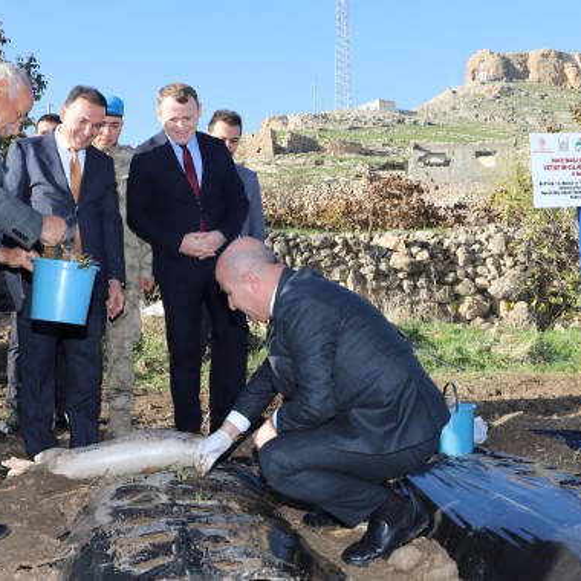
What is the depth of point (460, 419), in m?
4.17
